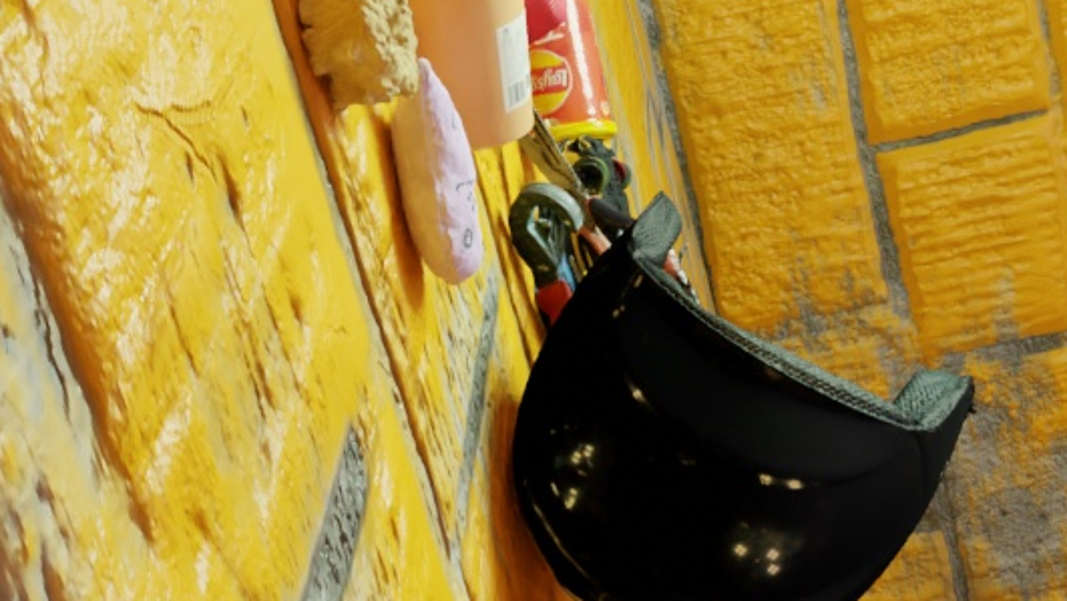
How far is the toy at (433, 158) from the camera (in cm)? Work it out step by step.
Endpoints: (418, 60), (459, 283)
Actual size: about 11.3 cm
Apparent size = sqrt((459 - 418)^2 + (283 - 60)^2) = 227 px
Focal length: about 1840 px
Depth = focal length * actual size / apparent size = 1840 * 11.3 / 227 = 91.6 cm
